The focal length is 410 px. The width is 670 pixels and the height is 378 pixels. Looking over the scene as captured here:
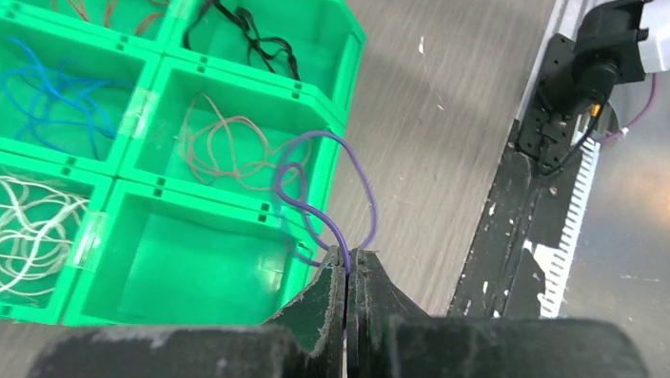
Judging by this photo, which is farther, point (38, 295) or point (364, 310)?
point (38, 295)

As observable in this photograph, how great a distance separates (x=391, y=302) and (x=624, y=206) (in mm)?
570

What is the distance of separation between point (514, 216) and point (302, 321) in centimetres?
47.0

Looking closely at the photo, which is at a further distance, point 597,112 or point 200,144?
point 597,112

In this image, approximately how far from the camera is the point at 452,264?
0.462m

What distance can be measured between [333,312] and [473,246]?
0.421 m

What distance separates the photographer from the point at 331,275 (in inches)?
4.25

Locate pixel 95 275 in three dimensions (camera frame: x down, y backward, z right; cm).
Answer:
(6.9, -33.2, -18.8)

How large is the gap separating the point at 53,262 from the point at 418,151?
1.281ft

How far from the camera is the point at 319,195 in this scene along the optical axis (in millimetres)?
418

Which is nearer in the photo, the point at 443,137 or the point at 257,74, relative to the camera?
the point at 257,74

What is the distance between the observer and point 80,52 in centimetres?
39.4

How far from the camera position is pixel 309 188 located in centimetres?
40.9

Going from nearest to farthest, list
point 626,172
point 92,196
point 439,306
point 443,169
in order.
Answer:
point 92,196
point 439,306
point 443,169
point 626,172

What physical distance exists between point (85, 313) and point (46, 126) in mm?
210

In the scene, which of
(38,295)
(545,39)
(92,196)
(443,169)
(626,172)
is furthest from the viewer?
(545,39)

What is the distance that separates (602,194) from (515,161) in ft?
0.431

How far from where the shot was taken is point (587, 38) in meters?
0.430

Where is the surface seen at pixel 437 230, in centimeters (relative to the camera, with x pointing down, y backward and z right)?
(4.8, -47.0, 11.9)

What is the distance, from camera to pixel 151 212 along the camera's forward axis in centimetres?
41.5

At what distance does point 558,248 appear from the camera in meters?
0.487

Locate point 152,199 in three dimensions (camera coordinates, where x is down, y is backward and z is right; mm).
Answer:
(10, -357, -153)

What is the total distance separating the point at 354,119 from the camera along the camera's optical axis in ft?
1.607
